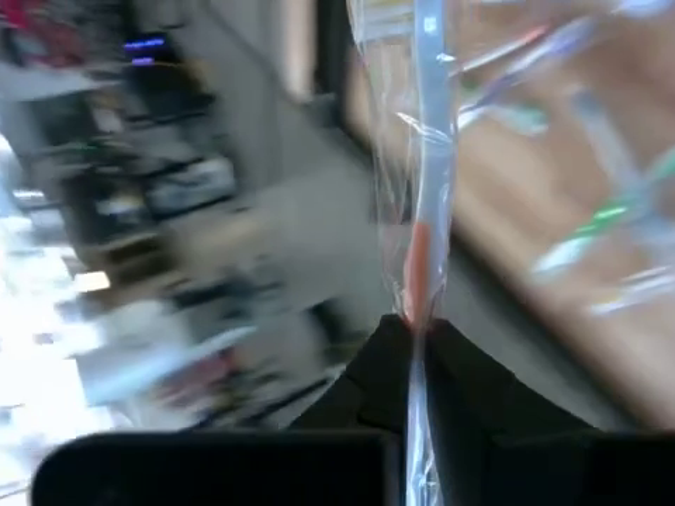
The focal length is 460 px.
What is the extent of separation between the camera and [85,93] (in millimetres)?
4220

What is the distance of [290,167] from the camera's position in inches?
128.93

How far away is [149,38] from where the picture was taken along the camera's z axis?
441.8cm

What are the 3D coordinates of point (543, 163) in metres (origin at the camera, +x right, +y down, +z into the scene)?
(0.177, -0.077, 0.379)

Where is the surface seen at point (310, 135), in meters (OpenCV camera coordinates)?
(-0.162, -0.716, 2.806)

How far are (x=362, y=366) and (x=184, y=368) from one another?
460.6cm

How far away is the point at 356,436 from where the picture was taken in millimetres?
36

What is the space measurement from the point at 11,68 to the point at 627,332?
5.081 meters

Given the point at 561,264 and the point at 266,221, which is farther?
the point at 266,221

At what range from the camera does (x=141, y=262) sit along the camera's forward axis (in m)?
4.295

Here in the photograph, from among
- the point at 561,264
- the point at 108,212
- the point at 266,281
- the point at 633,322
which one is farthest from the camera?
the point at 266,281

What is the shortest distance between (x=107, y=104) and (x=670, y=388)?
4779 mm

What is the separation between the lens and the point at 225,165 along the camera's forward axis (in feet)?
14.730

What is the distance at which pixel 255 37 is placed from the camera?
296.3cm

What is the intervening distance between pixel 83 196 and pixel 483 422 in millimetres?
4698

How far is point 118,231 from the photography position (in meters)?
4.221

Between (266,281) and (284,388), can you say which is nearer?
(284,388)
